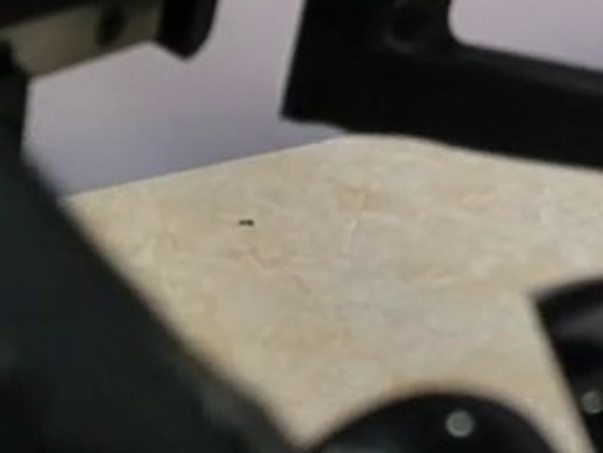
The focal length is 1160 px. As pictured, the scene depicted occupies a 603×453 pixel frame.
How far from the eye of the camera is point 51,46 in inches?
5.54

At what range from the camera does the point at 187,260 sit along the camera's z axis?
71.2cm

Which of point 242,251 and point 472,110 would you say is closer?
point 472,110

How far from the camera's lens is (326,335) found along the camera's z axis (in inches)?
24.92

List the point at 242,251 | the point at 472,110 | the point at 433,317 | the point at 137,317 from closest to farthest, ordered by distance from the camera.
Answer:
1. the point at 137,317
2. the point at 472,110
3. the point at 433,317
4. the point at 242,251

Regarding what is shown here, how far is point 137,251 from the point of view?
727 mm

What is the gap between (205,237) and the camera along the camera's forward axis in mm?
736

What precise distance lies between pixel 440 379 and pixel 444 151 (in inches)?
9.86

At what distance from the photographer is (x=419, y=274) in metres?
0.672

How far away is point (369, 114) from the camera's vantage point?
0.153 metres

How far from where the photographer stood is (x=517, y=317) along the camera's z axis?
2.053 ft

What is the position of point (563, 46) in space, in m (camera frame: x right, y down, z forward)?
(0.210, -0.144, 0.910)

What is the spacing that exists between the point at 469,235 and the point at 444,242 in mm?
17

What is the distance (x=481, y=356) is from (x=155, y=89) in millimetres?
347

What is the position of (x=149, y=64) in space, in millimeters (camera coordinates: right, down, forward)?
(-109, -114, 824)

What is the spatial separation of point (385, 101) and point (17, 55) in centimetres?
4.7

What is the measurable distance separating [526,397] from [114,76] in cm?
39.8

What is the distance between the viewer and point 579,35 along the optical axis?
0.909 metres

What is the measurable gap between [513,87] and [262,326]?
515mm

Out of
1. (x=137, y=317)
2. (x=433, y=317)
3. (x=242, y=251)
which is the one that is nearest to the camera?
(x=137, y=317)

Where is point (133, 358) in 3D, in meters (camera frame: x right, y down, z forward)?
(-0.007, 0.005, 0.048)

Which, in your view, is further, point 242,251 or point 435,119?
point 242,251

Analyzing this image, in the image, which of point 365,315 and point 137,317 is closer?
point 137,317
